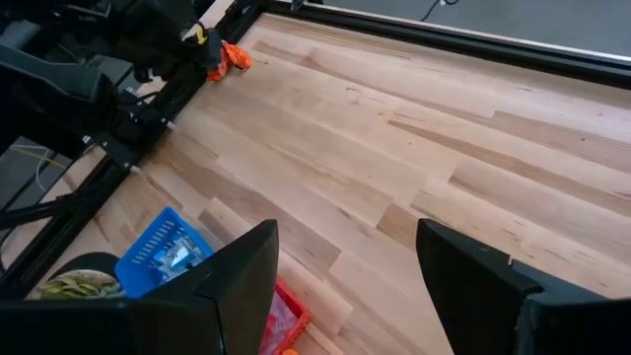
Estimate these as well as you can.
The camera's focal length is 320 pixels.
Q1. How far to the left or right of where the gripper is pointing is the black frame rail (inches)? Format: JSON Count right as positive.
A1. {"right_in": 12.0}

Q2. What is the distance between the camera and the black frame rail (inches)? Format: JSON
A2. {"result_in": 13.9}

